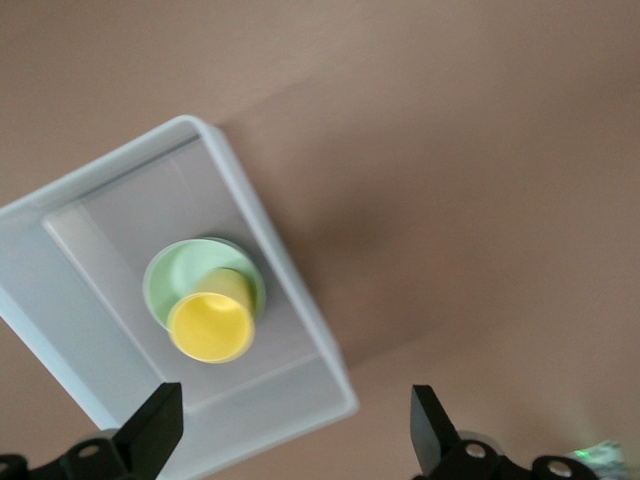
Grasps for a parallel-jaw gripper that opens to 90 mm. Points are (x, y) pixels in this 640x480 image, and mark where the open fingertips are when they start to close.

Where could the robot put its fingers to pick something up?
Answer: [[191, 279], [255, 335]]

